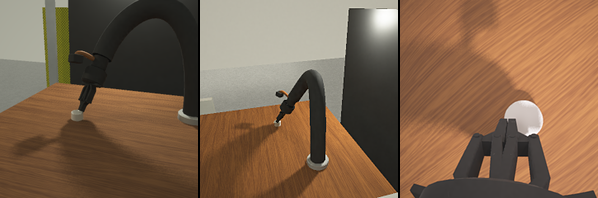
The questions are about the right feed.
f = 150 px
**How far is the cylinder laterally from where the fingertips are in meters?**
0.016 m to the right

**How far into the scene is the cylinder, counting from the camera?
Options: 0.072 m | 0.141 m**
0.141 m

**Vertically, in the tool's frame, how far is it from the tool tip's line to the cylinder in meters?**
0.005 m up

